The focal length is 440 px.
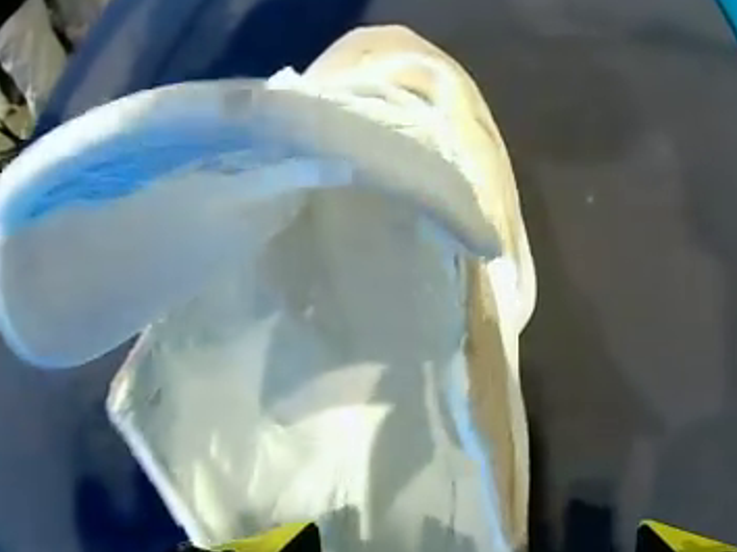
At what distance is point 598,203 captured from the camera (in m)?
0.19

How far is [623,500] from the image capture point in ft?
0.48

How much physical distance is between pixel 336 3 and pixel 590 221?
239 mm

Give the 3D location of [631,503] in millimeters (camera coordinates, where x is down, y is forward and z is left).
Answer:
(96, 144, -111)

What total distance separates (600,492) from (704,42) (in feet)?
1.02

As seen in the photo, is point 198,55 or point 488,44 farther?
point 198,55

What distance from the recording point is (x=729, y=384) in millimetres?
149

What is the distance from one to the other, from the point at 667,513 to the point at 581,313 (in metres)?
0.10

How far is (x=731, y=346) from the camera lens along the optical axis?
0.15m

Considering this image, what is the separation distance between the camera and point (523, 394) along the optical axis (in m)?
0.17

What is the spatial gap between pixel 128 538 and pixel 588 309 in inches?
10.81

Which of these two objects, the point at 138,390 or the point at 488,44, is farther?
the point at 488,44

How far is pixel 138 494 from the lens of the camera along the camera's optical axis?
0.20 m

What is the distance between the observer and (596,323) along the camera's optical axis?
17.3cm

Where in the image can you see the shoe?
(350, 359)

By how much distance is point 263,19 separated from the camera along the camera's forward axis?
29.1cm

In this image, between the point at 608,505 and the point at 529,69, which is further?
the point at 529,69

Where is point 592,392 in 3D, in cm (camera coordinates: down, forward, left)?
(4.8, 16.4, -9.5)
